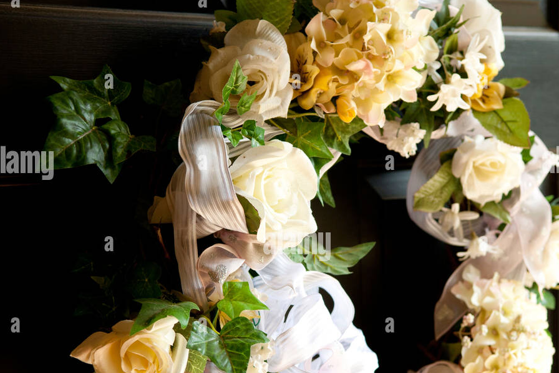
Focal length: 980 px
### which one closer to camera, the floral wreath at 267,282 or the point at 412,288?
The floral wreath at 267,282

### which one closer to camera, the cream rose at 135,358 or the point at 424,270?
The cream rose at 135,358

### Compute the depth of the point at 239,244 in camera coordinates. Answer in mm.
749 millimetres

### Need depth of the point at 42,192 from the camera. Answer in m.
0.80 metres

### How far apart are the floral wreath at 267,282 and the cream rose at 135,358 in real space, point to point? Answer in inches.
6 inches

